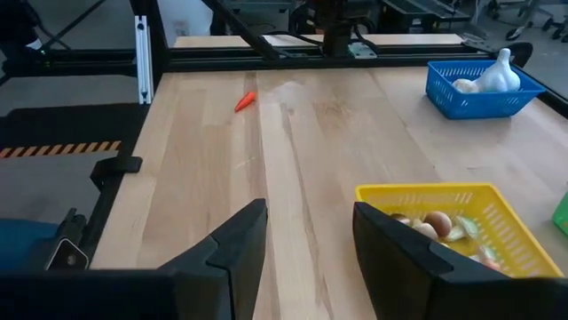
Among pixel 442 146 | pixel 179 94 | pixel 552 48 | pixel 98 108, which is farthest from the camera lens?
pixel 552 48

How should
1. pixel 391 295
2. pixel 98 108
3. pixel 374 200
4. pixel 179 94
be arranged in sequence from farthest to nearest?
pixel 98 108
pixel 179 94
pixel 374 200
pixel 391 295

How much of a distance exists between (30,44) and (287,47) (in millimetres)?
490

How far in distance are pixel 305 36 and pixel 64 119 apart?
1789 millimetres

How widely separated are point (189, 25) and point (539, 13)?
13.112 feet

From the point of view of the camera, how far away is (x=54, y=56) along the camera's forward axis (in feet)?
1.826

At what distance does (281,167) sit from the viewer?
0.392 m

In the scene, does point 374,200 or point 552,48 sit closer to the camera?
point 374,200

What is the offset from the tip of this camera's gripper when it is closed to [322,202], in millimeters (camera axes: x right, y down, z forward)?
(34, 29, 242)

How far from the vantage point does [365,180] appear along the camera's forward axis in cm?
38.1

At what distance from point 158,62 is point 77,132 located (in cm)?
149.9

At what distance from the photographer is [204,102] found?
0.499 metres

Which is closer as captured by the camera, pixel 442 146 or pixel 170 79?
pixel 442 146

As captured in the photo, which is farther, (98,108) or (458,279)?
(98,108)

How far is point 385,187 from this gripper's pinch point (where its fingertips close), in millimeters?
209

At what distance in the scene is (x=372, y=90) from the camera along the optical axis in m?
0.548

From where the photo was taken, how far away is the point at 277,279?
0.281m

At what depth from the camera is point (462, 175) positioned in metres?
0.392

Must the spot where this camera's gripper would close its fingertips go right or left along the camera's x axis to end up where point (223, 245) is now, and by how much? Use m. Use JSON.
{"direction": "left", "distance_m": 0.025}

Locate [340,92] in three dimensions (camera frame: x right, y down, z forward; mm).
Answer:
(102, -132, 539)

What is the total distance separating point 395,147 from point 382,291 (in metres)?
0.380

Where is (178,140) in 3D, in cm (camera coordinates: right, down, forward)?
(-15.8, -3.4, 42.6)

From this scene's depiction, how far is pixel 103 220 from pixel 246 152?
0.628ft

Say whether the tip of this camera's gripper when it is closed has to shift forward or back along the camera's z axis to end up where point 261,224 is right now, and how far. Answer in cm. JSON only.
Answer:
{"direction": "back", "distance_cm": 2.2}

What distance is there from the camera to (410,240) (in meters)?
0.074

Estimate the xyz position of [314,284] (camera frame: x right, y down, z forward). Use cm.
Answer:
(2.8, 11.7, 27.9)

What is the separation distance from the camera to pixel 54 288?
0.115ft
